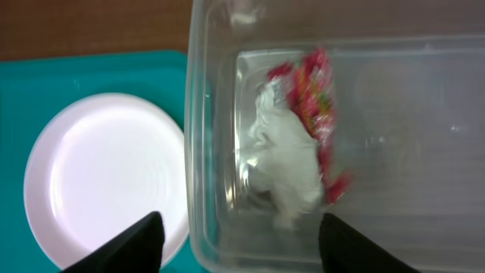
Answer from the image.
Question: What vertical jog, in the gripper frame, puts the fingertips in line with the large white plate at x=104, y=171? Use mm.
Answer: It's 75mm down.

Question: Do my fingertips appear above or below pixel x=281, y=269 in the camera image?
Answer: The fingertips appear above pixel x=281, y=269 in the camera image.

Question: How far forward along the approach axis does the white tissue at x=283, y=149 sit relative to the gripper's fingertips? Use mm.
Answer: Approx. 118mm.

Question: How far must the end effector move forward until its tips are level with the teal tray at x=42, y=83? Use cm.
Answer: That'd be 21.3cm.

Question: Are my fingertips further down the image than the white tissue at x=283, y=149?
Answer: Yes.

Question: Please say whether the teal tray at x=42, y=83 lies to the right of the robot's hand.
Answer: No

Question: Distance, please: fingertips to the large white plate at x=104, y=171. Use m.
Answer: 0.226m away.

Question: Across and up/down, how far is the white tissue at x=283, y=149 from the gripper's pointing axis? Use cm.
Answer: Move 3.7cm to the right and 2.8cm down.

